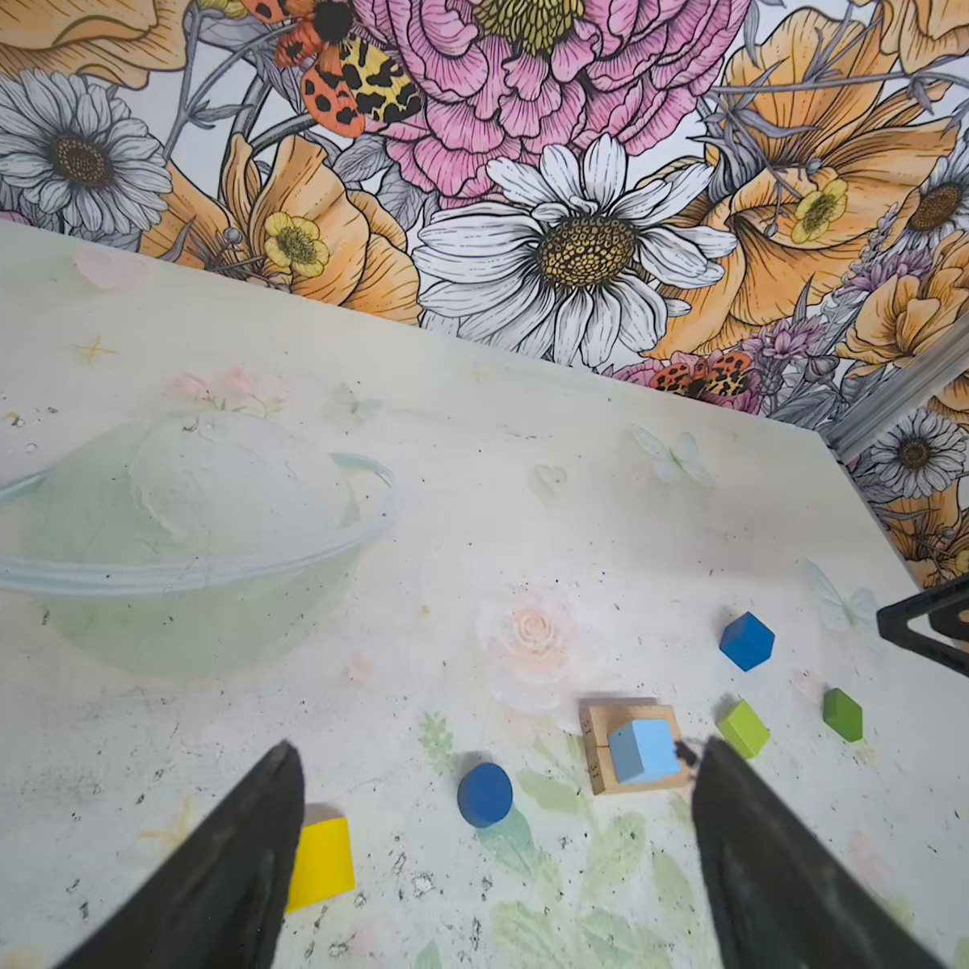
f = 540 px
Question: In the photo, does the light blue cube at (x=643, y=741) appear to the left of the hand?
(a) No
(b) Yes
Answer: (a) No

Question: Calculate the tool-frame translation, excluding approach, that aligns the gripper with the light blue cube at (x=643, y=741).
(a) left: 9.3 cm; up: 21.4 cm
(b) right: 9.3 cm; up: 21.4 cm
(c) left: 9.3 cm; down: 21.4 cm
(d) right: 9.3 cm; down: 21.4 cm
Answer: (d) right: 9.3 cm; down: 21.4 cm

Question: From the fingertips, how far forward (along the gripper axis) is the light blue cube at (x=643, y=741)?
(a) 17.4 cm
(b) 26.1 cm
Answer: (a) 17.4 cm

